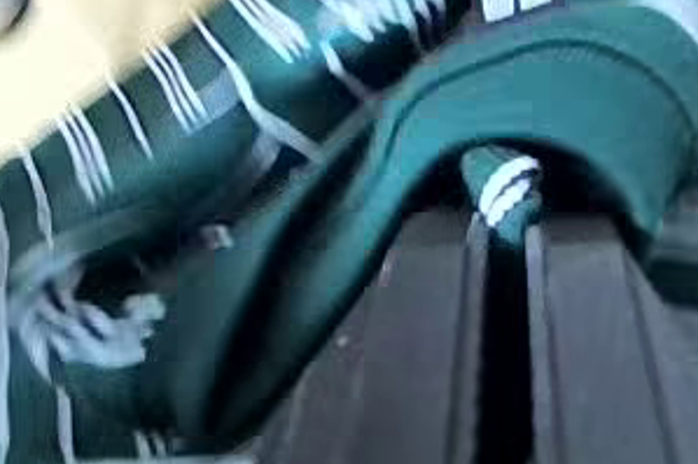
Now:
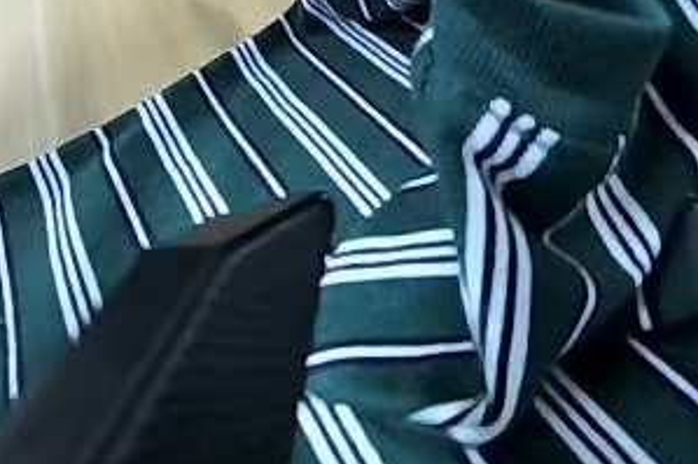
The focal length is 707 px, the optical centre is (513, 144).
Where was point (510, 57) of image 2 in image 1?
moved
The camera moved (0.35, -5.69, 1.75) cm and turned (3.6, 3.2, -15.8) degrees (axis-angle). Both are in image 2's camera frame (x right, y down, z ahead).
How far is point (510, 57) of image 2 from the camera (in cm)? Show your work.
Same point in image 1: it moved, so can't triangulate
Depth ≈ 11.7 cm
